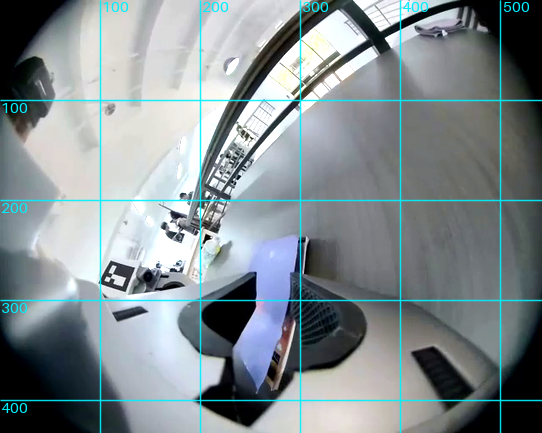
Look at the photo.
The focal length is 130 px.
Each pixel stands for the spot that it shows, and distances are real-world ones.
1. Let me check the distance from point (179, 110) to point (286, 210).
180.8 inches
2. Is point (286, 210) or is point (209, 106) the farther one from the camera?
point (209, 106)
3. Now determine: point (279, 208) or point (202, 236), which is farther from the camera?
point (202, 236)
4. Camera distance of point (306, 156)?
11.2 inches
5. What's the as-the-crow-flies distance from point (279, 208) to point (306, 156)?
5.5 inches
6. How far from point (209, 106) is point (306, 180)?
210.0 inches
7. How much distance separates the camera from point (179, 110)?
101.7 inches
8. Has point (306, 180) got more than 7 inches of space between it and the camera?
yep
